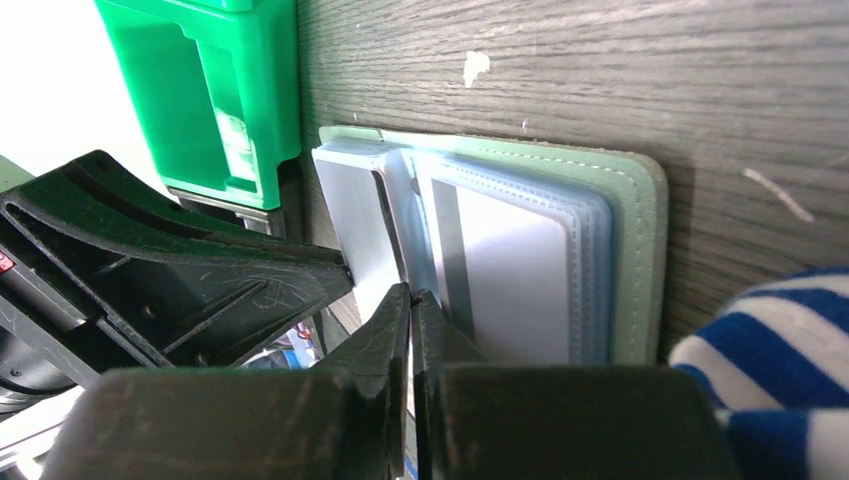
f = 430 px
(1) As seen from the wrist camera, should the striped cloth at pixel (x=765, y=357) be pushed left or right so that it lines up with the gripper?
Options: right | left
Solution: left
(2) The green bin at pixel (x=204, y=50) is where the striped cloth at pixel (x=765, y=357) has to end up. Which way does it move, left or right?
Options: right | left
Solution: left
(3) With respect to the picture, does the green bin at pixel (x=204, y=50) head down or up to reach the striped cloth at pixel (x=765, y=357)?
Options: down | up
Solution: down
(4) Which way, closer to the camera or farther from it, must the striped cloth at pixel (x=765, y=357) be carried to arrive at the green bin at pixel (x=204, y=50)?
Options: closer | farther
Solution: farther
